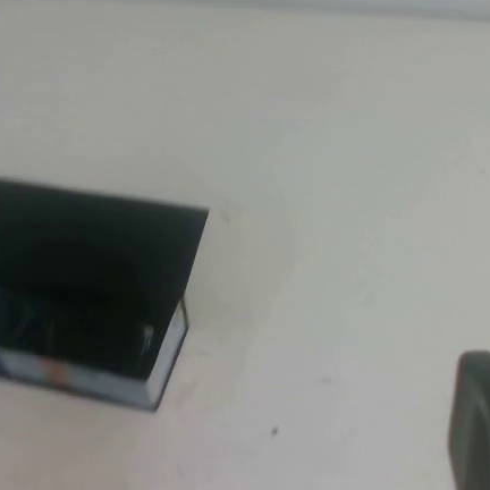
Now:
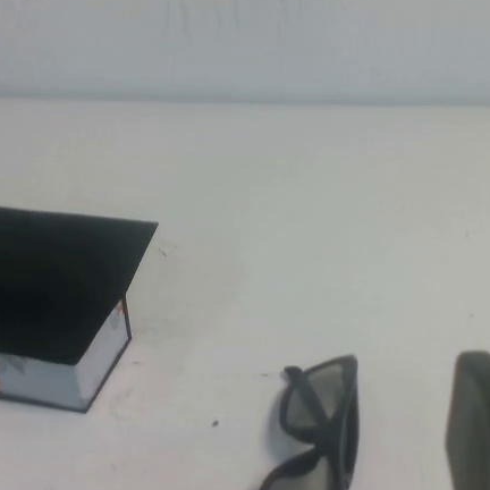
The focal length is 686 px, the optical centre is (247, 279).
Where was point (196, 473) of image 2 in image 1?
[259, 486]
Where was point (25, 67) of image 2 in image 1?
out of view
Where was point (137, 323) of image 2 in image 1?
[194, 306]
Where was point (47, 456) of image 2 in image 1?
[121, 459]
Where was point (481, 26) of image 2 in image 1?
out of view
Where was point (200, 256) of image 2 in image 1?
[253, 219]
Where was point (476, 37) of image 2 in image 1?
out of view
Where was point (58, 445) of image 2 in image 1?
[130, 447]
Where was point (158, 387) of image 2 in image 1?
[219, 384]
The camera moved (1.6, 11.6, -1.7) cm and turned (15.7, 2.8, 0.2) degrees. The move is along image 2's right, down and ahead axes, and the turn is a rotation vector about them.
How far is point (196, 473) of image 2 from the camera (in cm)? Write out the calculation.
Match in image 1: (259, 486)
Lens distortion: small
With the camera's turn undone = (259, 486) rotated by (-15.7, -2.8, -0.2) degrees = (226, 716)
Shift in y = 716 - 473 = 243 px
Pixels from centre = 716 - 279 = 437 px
Depth = (focal length * move down - pixels from centre * move ahead) / shift = (686 * 11.6 - 437 * (-1.7)) / 243 = (7957.6 - (-742.9)) / 243 = 8700.5 / 243 = 35.8 cm
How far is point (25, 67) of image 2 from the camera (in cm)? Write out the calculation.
Match in image 1: out of view, so can't triangulate
Depth ~ 77.2 cm
